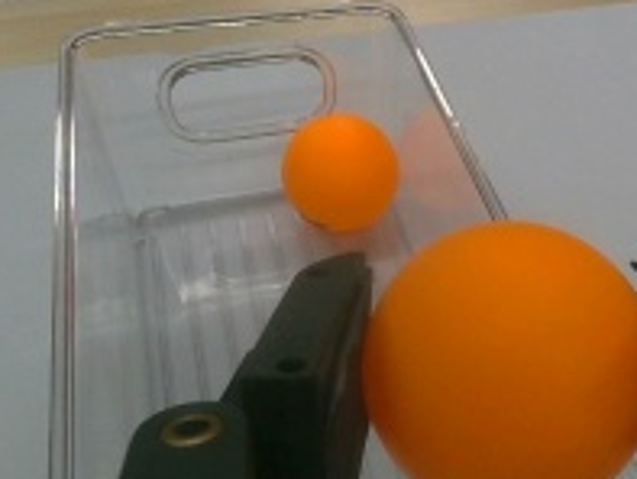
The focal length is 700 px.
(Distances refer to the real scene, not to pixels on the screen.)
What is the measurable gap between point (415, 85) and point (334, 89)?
4.4 centimetres

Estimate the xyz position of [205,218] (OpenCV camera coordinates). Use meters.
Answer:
(-0.040, -0.007, 0.266)

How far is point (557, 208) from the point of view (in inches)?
10.43

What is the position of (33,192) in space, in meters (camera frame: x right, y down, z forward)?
(-0.104, -0.017, 0.282)

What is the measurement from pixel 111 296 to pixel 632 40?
27.0 cm

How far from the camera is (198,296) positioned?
243 millimetres

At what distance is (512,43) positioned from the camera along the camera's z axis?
0.34 m

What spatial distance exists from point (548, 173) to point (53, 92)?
210 millimetres

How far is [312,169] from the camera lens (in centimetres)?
23.3

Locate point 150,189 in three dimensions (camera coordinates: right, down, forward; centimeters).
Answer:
(-6.1, -1.8, 27.6)

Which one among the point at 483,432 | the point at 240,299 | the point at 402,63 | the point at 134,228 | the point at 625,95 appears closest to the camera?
the point at 483,432

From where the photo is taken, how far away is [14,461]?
0.697ft

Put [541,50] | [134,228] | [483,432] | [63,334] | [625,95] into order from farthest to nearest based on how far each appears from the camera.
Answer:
[541,50], [625,95], [134,228], [63,334], [483,432]

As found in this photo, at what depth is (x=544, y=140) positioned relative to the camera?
289mm

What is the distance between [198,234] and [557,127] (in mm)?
156

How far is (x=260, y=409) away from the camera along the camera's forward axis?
0.07 metres

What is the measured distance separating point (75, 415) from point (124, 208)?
0.14 meters

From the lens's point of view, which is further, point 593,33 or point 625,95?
point 593,33

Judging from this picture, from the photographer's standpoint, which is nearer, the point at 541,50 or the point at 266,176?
the point at 266,176

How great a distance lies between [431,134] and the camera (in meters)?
0.21

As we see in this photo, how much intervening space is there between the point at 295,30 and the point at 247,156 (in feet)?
0.23

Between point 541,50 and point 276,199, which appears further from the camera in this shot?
point 541,50

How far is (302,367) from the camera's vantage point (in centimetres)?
7.7
